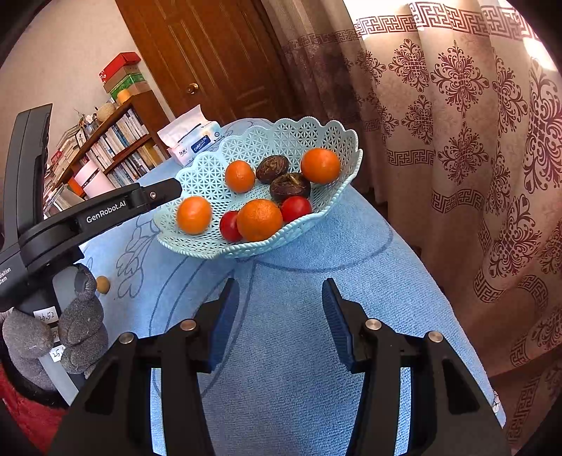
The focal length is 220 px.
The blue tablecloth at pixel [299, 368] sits 10.6 cm from the camera.
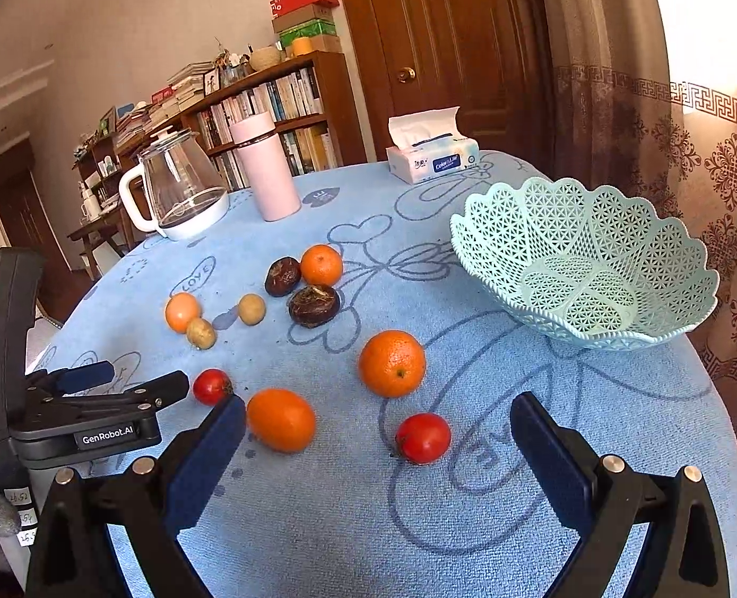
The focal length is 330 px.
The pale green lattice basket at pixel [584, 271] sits 23.5 cm from the camera.
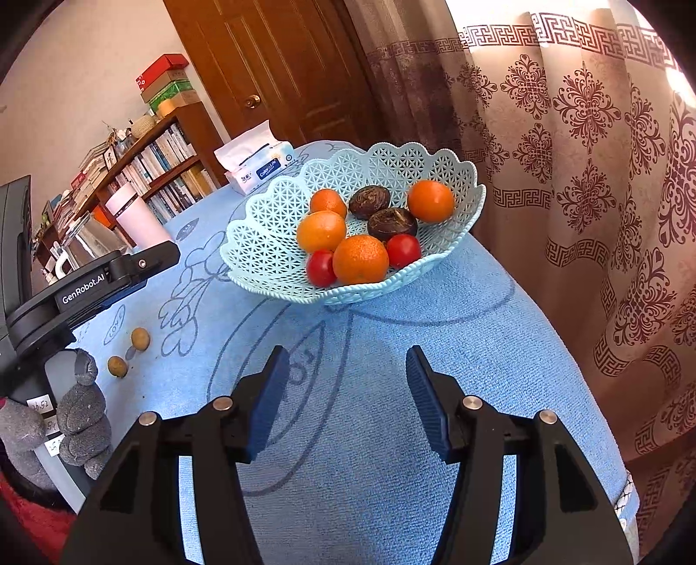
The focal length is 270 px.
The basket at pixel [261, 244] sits 23.9 cm from the camera.
